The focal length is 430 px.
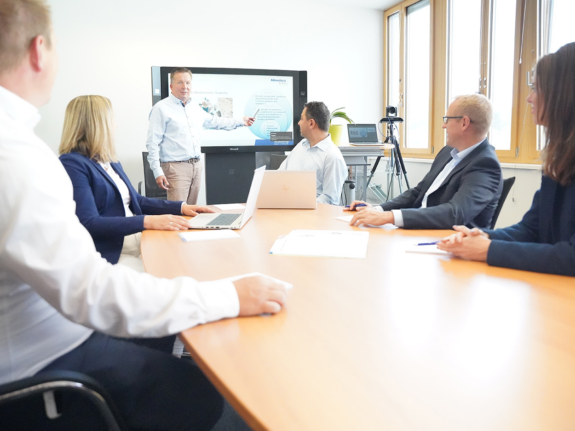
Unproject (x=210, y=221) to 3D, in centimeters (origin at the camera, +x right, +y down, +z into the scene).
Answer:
(-33, 3, 183)

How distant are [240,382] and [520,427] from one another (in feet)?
1.13

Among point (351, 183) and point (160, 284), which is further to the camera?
point (351, 183)

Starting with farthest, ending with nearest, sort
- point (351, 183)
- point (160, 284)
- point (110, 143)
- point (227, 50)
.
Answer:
point (227, 50), point (351, 183), point (110, 143), point (160, 284)

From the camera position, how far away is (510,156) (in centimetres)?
425

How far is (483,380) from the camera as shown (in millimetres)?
572

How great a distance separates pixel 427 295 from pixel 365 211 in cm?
86

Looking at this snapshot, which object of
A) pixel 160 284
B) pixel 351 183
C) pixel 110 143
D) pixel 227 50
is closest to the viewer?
pixel 160 284

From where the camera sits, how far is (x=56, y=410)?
2.17 feet

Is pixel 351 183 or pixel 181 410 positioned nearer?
pixel 181 410

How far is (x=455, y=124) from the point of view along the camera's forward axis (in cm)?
214

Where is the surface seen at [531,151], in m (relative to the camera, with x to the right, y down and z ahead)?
(2.30, -0.61, 4.00)

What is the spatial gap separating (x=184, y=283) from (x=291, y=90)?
3.84 metres

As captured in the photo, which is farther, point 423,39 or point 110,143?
point 423,39

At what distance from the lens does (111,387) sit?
781 millimetres

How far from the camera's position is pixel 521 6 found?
3902 millimetres

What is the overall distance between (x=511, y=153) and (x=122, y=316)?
173 inches

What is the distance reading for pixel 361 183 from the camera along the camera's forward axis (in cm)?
604

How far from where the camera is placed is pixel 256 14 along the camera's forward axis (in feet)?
17.5

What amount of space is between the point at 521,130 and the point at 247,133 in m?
2.67

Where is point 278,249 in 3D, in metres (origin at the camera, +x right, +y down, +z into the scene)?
(-0.03, 0.11, 1.33)

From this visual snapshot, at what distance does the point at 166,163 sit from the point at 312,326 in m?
3.52

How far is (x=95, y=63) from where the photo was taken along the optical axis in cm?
472
